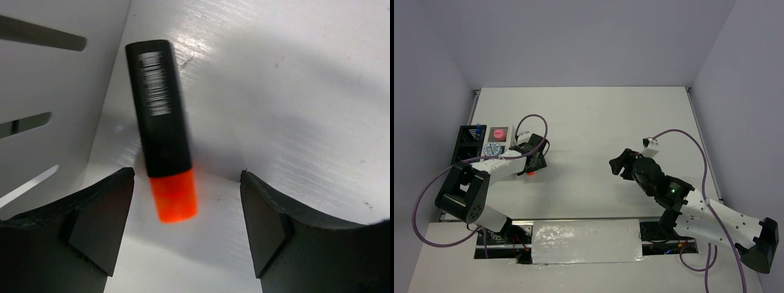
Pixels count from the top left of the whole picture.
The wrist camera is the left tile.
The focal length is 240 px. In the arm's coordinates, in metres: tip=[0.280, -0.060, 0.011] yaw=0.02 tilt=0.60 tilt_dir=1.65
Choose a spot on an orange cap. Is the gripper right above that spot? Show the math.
Orange cap: at (175, 195)
Going straight down, the gripper lands at: (185, 175)
Error right in the image ≈ -0.005 m
Error up in the image ≈ -0.009 m
Image right, in the arm's axes = (cos(yaw), sin(yaw)) = (cos(0.02), sin(0.02)) = (1.000, 0.020)
Image up, in the arm's axes = (-sin(yaw), cos(yaw)) = (-0.020, 1.000)
Move = error right * image right + error up * image up = -0.005 * (1.000, 0.020) + (-0.009) * (-0.020, 1.000) = (-0.005, -0.009) m
Target = tip + move = (0.280, -0.060) + (-0.005, -0.009) = (0.275, -0.069) m
Length of the move = sqrt((-0.005)^2 + (-0.009)^2) = 0.010 m
Lined up (within 0.02 m)? 0.010 < 0.02, so yes
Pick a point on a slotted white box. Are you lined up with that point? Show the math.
Slotted white box: at (42, 91)
Going straight down, the gripper lands at: (185, 175)
Error right in the image ≈ -0.049 m
Error up in the image ≈ 0.053 m
Image right, in the arm's axes = (cos(yaw), sin(yaw)) = (cos(0.02), sin(0.02)) = (1.000, 0.020)
Image up, in the arm's axes = (-sin(yaw), cos(yaw)) = (-0.020, 1.000)
Move = error right * image right + error up * image up = -0.049 * (1.000, 0.020) + 0.053 * (-0.020, 1.000) = (-0.050, 0.052) m
Target = tip + move = (0.280, -0.060) + (-0.050, 0.052) = (0.230, -0.008) m
Length of the move = sqrt((-0.050)^2 + 0.052^2) = 0.072 m
Lined up (within 0.02 m)? 0.072 >= 0.02, so no
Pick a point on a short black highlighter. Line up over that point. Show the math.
Short black highlighter: at (157, 110)
Going straight down, the gripper lands at: (185, 175)
Error right in the image ≈ -0.014 m
Error up in the image ≈ 0.041 m
Image right, in the arm's axes = (cos(yaw), sin(yaw)) = (cos(0.02), sin(0.02)) = (1.000, 0.020)
Image up, in the arm's axes = (-sin(yaw), cos(yaw)) = (-0.020, 1.000)
Move = error right * image right + error up * image up = -0.014 * (1.000, 0.020) + 0.041 * (-0.020, 1.000) = (-0.015, 0.041) m
Target = tip + move = (0.280, -0.060) + (-0.015, 0.041) = (0.265, -0.019) m
Length of the move = sqrt((-0.015)^2 + 0.041^2) = 0.044 m
Lined up before moving (within 0.02 m)? 0.044 >= 0.02, so no
